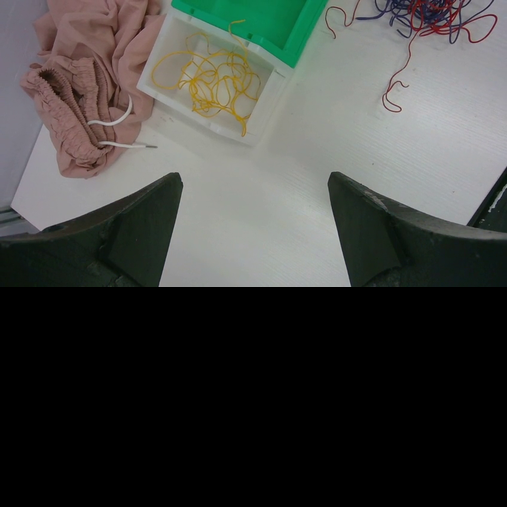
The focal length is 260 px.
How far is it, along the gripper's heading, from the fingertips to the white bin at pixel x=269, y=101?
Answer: 188 mm more.
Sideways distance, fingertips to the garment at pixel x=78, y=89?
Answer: 288 mm left or so.
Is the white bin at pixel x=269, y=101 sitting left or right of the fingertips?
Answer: Right!
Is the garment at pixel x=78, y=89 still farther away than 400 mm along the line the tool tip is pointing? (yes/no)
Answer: No.
